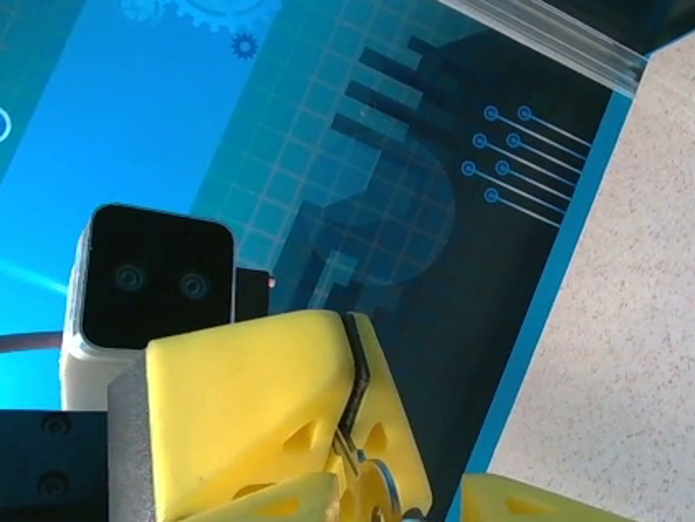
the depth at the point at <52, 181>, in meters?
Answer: Close to 0.725 m.
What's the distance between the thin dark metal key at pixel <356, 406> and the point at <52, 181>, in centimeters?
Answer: Estimated: 70.8 cm.
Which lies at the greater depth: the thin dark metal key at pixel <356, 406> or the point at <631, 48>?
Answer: It would be the point at <631, 48>.
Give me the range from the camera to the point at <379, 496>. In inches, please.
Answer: Its depth is about 4.3 in.
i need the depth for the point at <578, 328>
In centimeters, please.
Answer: Roughly 62.8 cm.
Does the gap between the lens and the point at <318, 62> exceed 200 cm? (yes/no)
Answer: no
